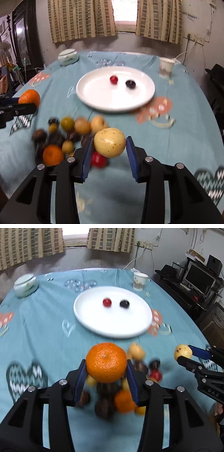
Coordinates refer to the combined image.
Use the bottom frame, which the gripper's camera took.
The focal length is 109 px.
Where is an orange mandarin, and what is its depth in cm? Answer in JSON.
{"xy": [106, 362], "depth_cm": 10.1}
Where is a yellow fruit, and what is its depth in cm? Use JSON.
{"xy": [183, 352], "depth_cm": 15.3}
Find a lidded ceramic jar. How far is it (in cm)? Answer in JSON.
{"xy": [25, 285], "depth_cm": 35.9}
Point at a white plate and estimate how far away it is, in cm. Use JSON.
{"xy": [112, 326], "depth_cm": 31.8}
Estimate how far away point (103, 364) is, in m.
0.100
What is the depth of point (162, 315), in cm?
38.5
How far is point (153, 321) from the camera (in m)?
0.359
